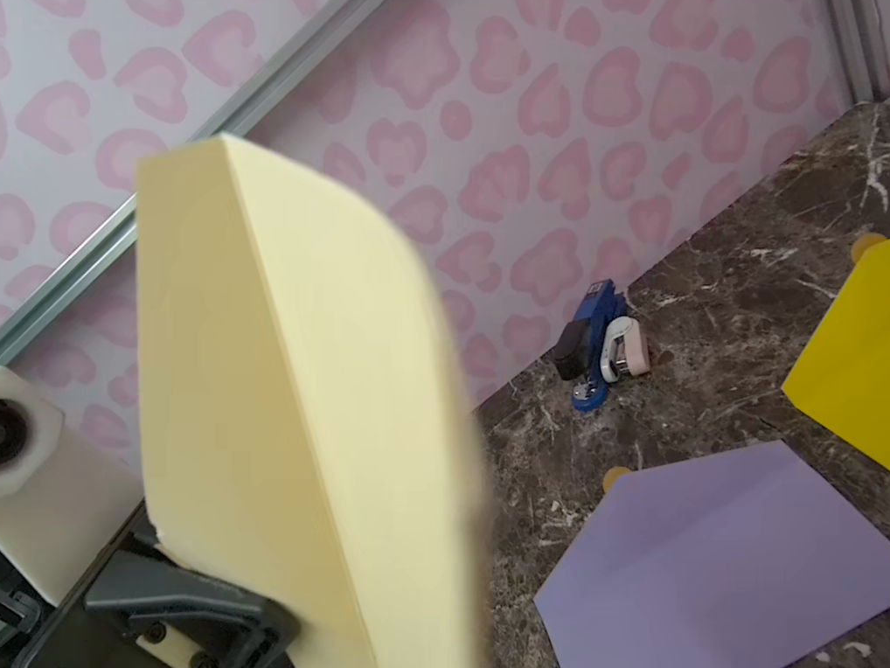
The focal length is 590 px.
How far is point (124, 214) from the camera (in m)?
0.559
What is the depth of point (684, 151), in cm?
65.6
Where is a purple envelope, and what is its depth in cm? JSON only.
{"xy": [723, 565], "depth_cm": 40.8}
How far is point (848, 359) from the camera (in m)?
0.440
